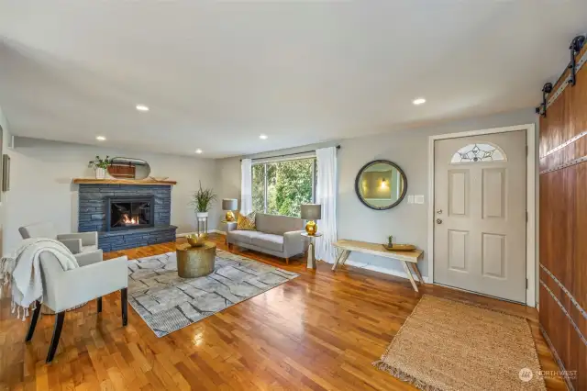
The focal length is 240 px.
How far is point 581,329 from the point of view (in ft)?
4.85

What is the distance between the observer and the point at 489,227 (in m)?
3.07

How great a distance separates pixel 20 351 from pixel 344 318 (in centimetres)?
286

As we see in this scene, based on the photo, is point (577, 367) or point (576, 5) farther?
point (577, 367)

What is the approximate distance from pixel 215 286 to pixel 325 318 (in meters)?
1.61

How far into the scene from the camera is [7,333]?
2184 millimetres

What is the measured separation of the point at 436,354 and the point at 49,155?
23.1ft

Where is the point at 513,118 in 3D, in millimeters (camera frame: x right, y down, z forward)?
(2691, -938, 2896)

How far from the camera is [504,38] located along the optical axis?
1516mm

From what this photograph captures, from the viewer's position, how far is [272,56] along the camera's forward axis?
1.73 m

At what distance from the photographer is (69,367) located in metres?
1.78

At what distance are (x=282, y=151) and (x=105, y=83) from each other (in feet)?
11.9

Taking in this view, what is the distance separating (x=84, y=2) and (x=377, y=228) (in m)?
4.06

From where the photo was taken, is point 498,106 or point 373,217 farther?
point 373,217

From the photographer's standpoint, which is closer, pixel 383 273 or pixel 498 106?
pixel 498 106

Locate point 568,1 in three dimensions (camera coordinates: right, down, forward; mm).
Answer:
(1431, -1010, 1231)

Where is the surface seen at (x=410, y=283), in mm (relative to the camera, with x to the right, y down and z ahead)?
(1726, 1293, 3490)

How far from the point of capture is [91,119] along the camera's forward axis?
330cm

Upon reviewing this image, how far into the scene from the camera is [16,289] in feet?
6.08

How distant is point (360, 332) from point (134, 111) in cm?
361

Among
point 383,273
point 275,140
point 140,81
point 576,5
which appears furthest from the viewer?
point 275,140

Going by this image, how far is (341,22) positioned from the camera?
4.55 ft

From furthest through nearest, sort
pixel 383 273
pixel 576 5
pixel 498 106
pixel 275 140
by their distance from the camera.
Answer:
pixel 275 140, pixel 383 273, pixel 498 106, pixel 576 5
